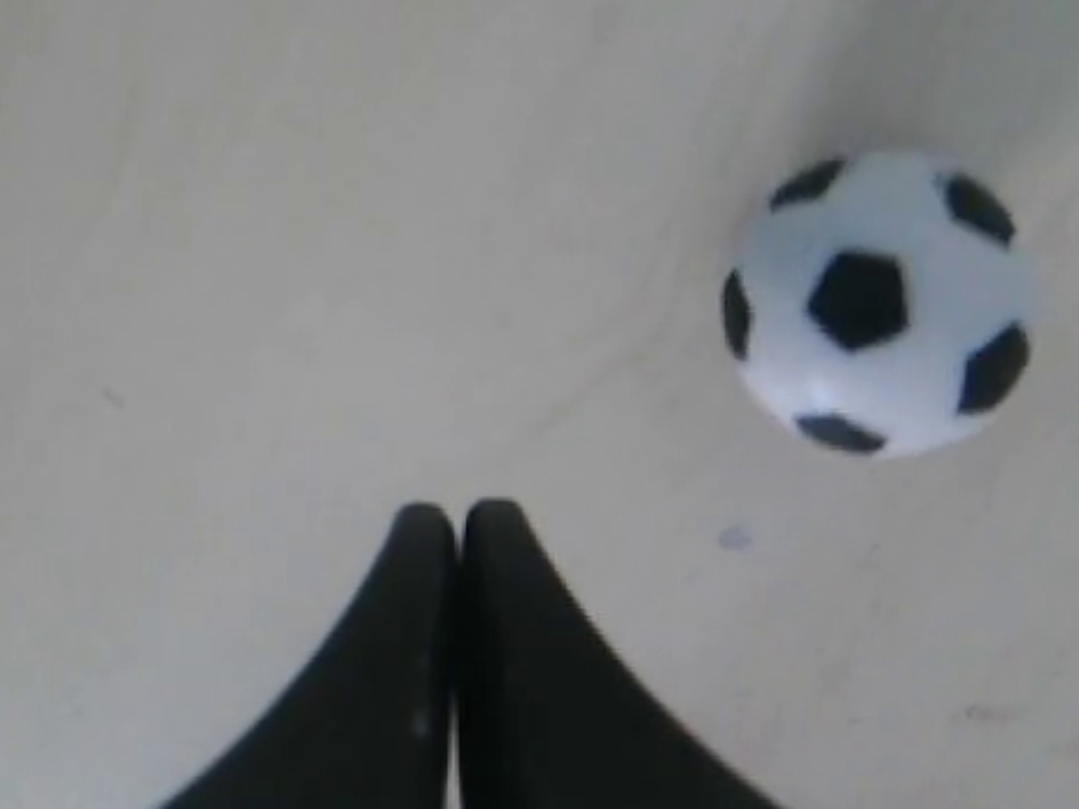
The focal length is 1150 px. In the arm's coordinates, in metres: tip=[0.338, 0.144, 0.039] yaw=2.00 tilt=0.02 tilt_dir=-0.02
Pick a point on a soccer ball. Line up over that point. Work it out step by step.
Soccer ball: pixel (875, 294)
Going straight down, the gripper lands at: (465, 389)
Error right in the picture: about 0.043 m
Error up in the picture: about 0.029 m
Picture right, in the arm's axes = (cos(yaw), sin(yaw)) = (cos(2.00), sin(2.00)) = (-0.416, 0.909)
Picture up, in the arm's axes = (-sin(yaw), cos(yaw)) = (-0.909, -0.416)
Move = error right * picture right + error up * picture up = 0.043 * (-0.416, 0.909) + 0.029 * (-0.909, -0.416) = (-0.044, 0.027) m
New position = tip + move = (0.338, 0.144) + (-0.044, 0.027) = (0.294, 0.171) m
Length of the move = sqrt((-0.044)^2 + 0.027^2) = 0.052 m
Lined up already (within 0.02 m)? 0.052 >= 0.02, so no
